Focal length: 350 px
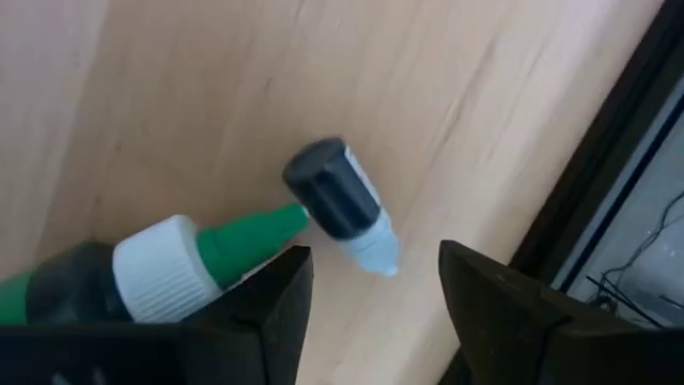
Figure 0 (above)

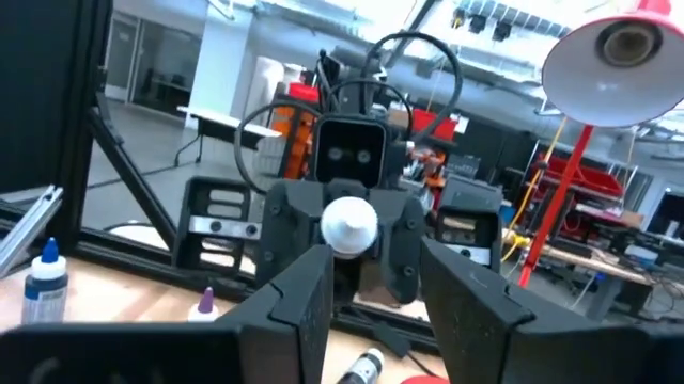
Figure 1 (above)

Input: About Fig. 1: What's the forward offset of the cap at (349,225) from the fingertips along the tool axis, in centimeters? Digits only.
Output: 1.2
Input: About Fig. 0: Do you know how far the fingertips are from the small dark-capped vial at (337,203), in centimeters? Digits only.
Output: 3.5
